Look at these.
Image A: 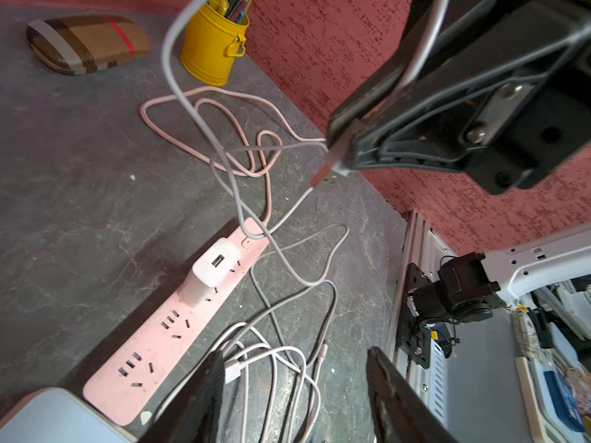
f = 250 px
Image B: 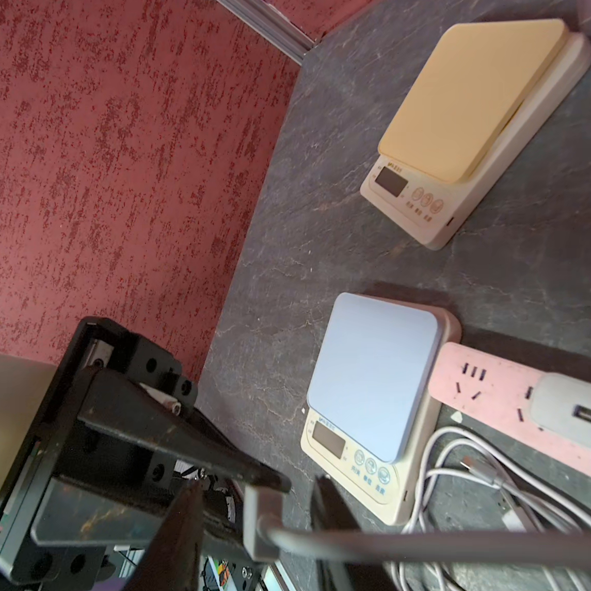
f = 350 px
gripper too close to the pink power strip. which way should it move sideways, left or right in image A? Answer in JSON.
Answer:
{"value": "right"}
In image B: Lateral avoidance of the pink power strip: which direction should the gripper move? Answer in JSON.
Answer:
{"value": "left"}
